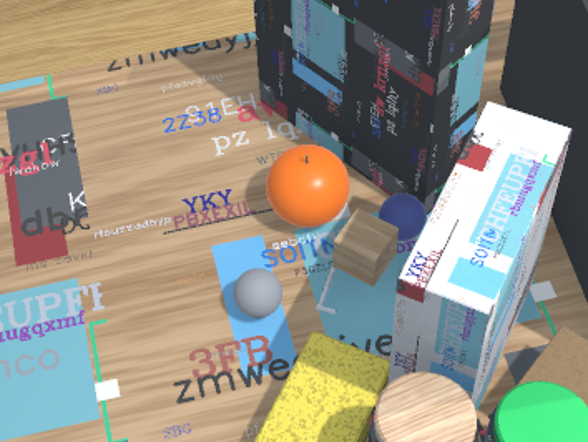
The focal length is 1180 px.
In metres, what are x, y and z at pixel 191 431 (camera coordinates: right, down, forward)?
(-0.078, 0.161, 0.905)

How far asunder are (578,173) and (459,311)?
0.238 m

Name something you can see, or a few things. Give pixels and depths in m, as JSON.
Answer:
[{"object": "block", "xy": [366, 246], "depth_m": 0.951}, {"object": "sponge", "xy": [323, 414], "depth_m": 0.869}, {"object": "box", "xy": [367, 14], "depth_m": 0.873}]

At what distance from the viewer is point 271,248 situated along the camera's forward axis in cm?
99.8

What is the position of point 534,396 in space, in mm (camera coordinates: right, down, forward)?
(158, 116, 796)

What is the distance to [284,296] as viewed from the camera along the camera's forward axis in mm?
971

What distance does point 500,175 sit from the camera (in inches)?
30.90

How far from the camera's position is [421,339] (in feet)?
2.587

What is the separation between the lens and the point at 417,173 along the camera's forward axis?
3.176ft

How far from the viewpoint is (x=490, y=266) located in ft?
2.444

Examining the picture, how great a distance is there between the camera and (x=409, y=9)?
832mm

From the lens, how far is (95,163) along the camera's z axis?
1054 mm
